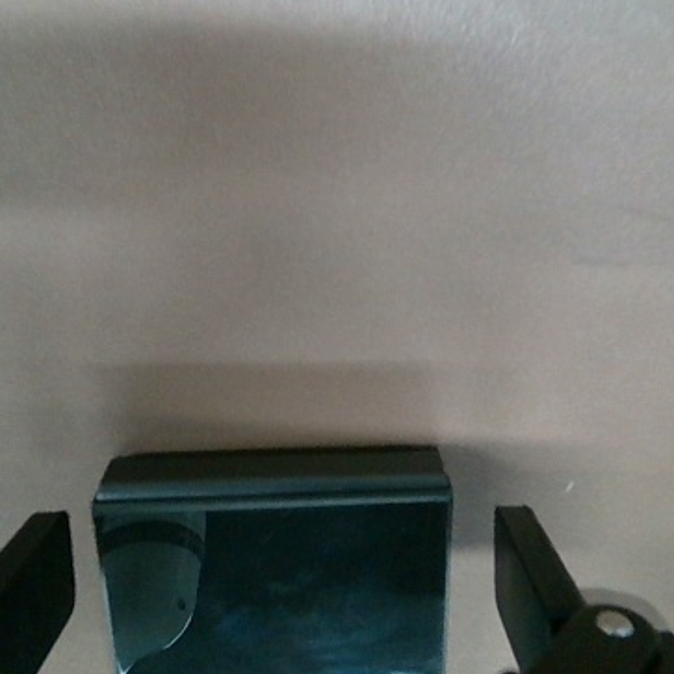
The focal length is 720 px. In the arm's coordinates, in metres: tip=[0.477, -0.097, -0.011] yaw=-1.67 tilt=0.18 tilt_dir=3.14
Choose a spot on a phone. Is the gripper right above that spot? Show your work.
Phone: at (273, 572)
Spot straight below the gripper: (283, 522)
Error right in the picture ~ -0.001 m
Error up in the picture ~ 0.005 m (measured parallel to the ground, though from here the point appears below the landing spot)
Picture right, in the arm's axes = (cos(yaw), sin(yaw)) = (cos(-1.67), sin(-1.67)) = (-0.099, -0.995)
Picture up, in the arm's axes = (-sin(yaw), cos(yaw)) = (0.995, -0.099)
Move = error right * picture right + error up * picture up = -0.001 * (-0.099, -0.995) + 0.005 * (0.995, -0.099) = (0.005, 0.001) m
Target = tip + move = (0.477, -0.097) + (0.005, 0.001) = (0.482, -0.096) m
Length of the move = sqrt(0.005**2 + 0.001**2) = 0.005 m
Lined up (within 0.02 m)? 0.005 < 0.02, so yes
